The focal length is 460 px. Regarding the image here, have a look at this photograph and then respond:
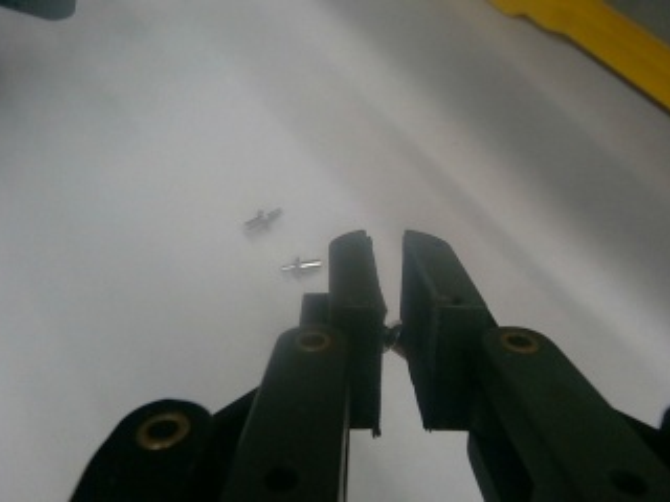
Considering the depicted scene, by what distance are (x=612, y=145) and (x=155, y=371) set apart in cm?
22.7

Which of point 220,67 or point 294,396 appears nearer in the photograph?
point 294,396

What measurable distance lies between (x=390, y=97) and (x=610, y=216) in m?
0.12

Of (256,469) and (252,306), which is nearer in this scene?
(256,469)

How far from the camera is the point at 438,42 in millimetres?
242

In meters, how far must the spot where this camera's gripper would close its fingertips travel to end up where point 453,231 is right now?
0.10

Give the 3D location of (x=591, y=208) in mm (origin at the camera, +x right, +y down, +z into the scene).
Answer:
(113, -19, 198)

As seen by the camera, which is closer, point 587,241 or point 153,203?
point 587,241

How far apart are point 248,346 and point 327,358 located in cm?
13.0

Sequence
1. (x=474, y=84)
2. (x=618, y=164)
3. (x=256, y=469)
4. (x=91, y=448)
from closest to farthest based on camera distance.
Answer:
(x=256, y=469) → (x=91, y=448) → (x=618, y=164) → (x=474, y=84)

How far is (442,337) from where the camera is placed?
0.07 meters

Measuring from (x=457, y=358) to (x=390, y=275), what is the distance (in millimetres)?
121

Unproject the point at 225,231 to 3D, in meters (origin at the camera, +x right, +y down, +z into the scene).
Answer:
(-0.051, -0.009, 0.213)

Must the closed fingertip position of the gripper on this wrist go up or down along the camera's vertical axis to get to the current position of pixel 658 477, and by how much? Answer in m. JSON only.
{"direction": "down", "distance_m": 0.017}

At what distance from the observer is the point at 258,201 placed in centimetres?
21.7

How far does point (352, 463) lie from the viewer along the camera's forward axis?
6.71 inches

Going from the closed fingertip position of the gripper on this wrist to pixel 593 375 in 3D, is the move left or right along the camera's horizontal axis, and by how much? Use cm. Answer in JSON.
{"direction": "right", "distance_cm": 8.9}

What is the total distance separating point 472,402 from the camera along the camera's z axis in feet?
0.25

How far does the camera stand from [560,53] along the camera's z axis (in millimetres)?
230

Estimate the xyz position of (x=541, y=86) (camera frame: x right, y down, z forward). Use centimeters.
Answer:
(10.3, -8.2, 22.4)

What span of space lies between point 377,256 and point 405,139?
6.3 cm

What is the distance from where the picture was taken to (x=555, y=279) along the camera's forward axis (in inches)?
7.40

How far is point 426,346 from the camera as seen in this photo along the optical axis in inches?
3.14

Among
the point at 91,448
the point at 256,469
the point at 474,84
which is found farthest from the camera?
the point at 474,84

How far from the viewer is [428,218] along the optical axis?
205 millimetres

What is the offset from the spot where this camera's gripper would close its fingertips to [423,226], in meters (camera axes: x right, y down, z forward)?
(0.029, -0.017, 0.091)

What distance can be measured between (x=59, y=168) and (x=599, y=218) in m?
0.26
